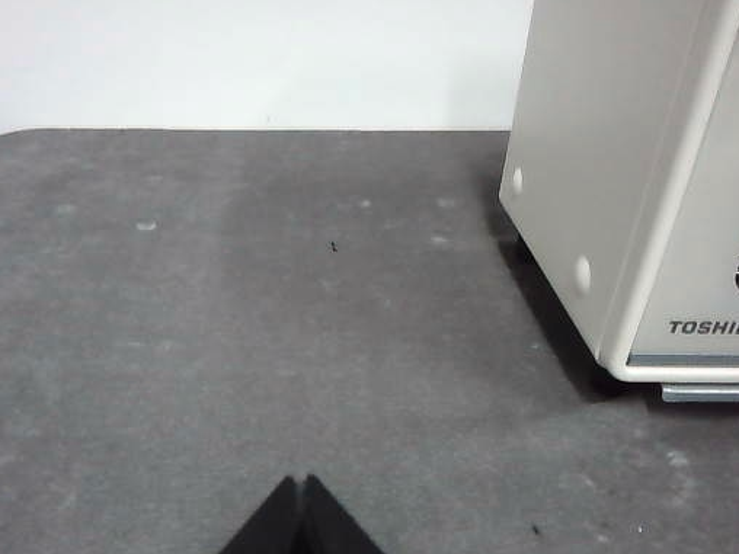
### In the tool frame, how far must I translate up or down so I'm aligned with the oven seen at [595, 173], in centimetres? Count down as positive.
-3.3

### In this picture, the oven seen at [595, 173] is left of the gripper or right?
right

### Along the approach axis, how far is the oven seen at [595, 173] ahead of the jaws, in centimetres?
21.1

